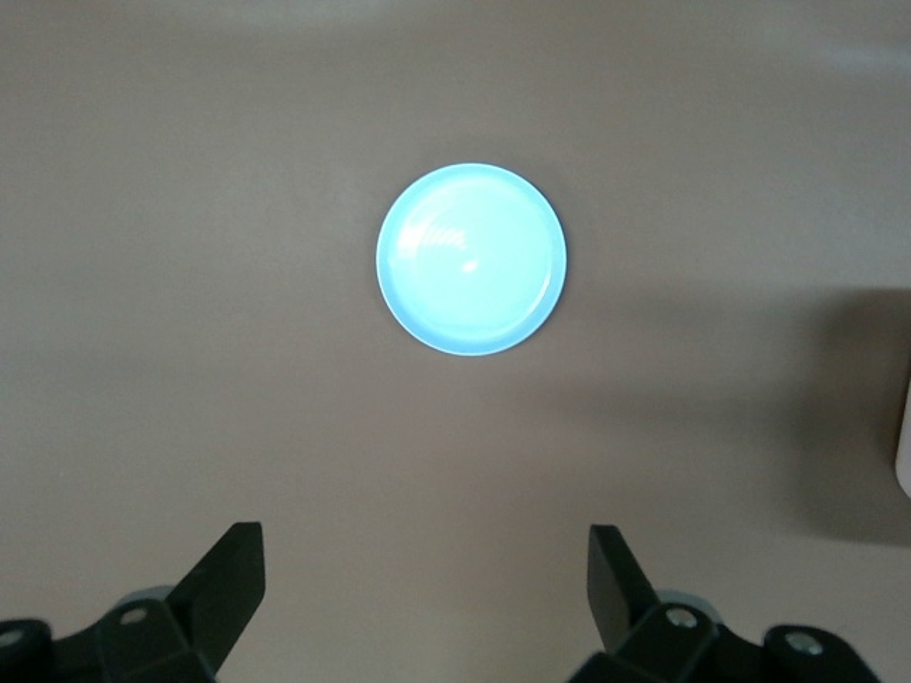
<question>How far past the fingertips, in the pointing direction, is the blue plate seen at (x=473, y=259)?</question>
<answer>396 mm</answer>
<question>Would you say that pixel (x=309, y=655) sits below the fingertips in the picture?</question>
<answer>yes</answer>
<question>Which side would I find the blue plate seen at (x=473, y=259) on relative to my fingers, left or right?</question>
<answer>right</answer>
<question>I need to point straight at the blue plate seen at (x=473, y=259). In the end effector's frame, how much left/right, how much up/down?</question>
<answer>23 mm right; 115 mm up</answer>
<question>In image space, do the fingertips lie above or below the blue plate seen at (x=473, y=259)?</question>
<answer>below</answer>
